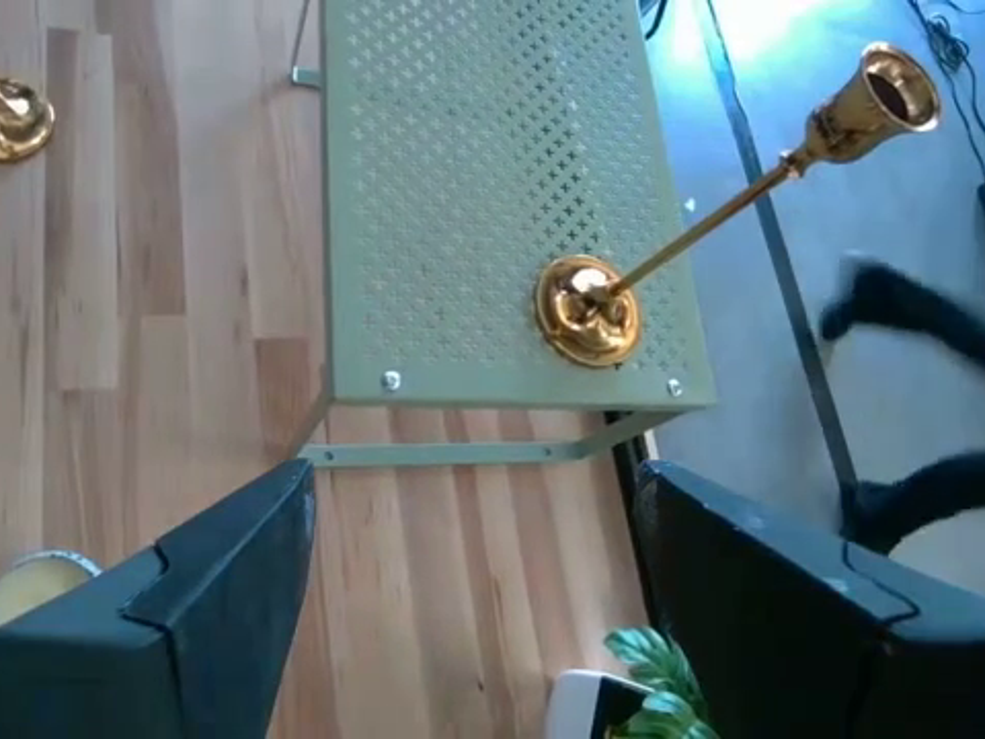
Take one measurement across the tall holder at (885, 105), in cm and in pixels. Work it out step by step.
Physical size ~ 19.5 cm
Opposite edges: (547, 339), (928, 79)
Size in the image = sqrt((928 - 547)**2 + (339 - 79)**2) = 461 px
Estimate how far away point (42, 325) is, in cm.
42.6
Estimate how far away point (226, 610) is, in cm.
6.9
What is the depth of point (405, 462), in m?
0.48
